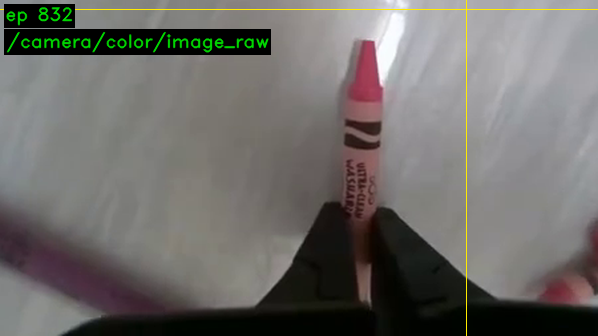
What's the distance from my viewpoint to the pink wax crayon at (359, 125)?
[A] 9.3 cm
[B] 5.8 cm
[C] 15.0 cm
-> A
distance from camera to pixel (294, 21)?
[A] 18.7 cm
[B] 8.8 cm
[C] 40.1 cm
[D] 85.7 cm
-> B
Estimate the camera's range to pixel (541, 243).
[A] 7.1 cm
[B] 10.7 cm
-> B
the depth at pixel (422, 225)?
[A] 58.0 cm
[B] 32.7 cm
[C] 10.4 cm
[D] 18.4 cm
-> C
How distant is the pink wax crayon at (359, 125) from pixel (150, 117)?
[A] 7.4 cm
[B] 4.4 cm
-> B
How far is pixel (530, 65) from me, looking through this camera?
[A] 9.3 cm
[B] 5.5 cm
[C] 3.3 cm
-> A
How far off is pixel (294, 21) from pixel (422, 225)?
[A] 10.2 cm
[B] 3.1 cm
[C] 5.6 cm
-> C
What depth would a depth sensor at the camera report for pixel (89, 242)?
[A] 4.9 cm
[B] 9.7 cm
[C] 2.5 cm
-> B
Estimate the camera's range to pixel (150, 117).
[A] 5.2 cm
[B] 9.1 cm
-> B
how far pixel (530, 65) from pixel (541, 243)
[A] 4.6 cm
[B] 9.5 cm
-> A
